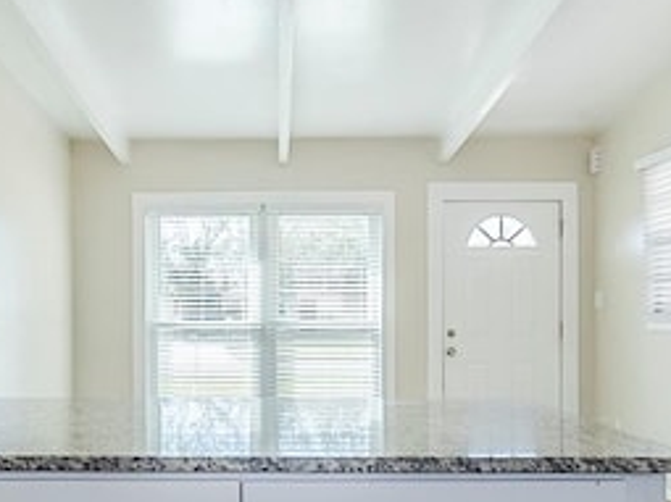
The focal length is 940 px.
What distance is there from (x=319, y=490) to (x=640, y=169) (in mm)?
4815

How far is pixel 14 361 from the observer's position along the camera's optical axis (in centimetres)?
520

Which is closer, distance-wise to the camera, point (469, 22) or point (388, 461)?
point (388, 461)

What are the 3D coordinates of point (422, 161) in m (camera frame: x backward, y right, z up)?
(-6.93, 0.61, 0.64)

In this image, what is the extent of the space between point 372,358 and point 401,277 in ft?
2.05

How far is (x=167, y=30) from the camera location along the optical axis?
442cm

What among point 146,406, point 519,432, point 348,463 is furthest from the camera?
point 146,406

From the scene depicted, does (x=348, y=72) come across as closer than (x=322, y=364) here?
Yes

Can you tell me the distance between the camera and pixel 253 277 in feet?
22.5

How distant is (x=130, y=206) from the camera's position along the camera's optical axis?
22.5 feet

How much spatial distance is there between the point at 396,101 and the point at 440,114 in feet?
1.67

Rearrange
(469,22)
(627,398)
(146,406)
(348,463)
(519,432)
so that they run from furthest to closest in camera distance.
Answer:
(627,398) → (469,22) → (146,406) → (519,432) → (348,463)

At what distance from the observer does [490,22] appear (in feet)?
14.7

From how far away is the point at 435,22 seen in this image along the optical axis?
176 inches

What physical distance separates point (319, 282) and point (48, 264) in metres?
1.94

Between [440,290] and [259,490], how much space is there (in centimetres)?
527

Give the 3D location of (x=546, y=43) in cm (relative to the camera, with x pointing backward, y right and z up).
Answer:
(-486, 104, 103)

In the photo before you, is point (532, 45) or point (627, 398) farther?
point (627, 398)

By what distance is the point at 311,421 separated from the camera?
82.0 inches

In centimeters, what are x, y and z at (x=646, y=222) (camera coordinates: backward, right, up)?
(-592, 187, 17)

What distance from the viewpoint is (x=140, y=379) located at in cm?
678

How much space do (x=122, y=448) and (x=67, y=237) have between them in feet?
17.2

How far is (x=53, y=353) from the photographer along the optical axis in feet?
20.3
